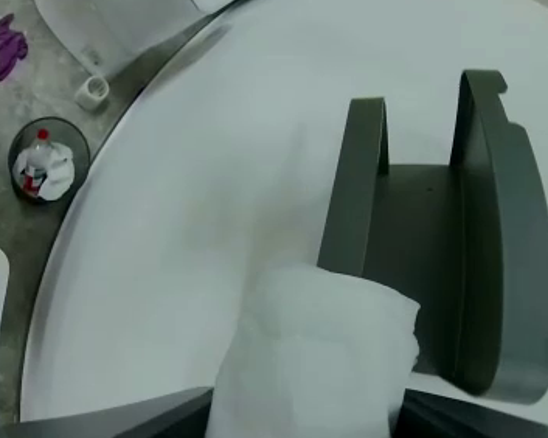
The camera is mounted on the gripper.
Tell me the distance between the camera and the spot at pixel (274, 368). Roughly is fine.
Roughly 72 mm.
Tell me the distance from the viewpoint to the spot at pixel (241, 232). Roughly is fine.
255 mm, roughly.
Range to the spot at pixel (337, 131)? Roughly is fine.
Estimated at 265 mm.
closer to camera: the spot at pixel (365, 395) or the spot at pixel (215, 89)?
The spot at pixel (365, 395), by the look of it.
